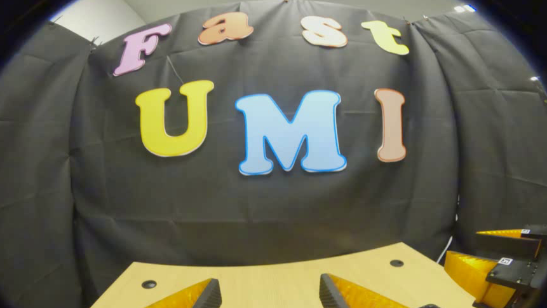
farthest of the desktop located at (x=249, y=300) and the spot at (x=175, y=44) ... The spot at (x=175, y=44)
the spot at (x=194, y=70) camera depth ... 68cm
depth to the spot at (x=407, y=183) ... 72cm
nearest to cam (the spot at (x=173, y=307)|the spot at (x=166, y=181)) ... The spot at (x=173, y=307)
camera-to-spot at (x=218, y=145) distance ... 70cm
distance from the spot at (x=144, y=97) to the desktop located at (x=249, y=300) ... 90cm
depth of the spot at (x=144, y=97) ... 67cm
